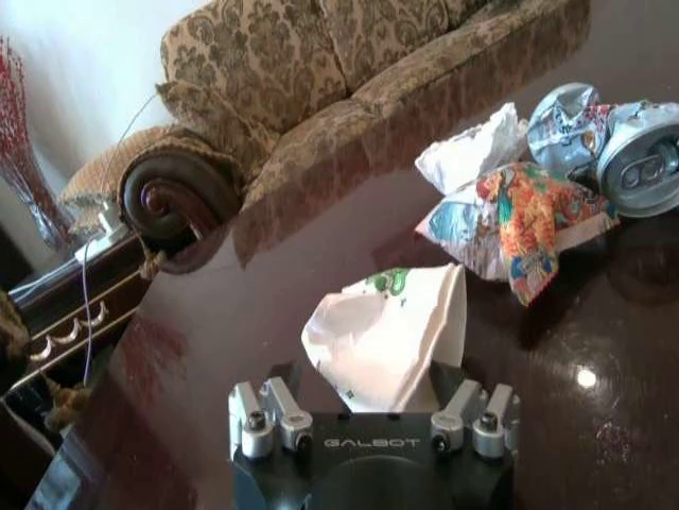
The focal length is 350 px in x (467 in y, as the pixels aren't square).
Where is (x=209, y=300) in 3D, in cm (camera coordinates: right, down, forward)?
(-18.3, 4.1, 47.1)

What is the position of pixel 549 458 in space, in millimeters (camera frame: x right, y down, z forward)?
(93, 67, 155)

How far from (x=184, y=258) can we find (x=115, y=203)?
28.26 inches

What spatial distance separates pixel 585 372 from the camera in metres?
0.176

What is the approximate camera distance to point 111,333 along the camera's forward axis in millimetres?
1259

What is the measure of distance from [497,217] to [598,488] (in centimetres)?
13.2

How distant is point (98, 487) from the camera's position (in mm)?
293

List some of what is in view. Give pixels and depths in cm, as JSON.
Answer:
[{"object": "crushed silvery can", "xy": [609, 143], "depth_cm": 23.2}, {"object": "crinkled colourful wrapper", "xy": [525, 223], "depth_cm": 22.0}, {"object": "crumpled white paper scrap", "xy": [393, 338], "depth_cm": 19.9}]

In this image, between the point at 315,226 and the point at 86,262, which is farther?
the point at 86,262

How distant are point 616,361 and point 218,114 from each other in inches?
47.40

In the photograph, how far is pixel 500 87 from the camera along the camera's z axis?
0.539m

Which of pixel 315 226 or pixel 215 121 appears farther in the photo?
pixel 215 121

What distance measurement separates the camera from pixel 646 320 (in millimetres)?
181

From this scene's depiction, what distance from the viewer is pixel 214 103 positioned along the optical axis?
116.0 centimetres

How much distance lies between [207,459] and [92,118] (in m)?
1.978

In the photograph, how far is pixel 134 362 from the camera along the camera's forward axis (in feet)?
1.424

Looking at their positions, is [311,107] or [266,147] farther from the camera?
[311,107]

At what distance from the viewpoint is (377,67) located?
61.08 inches
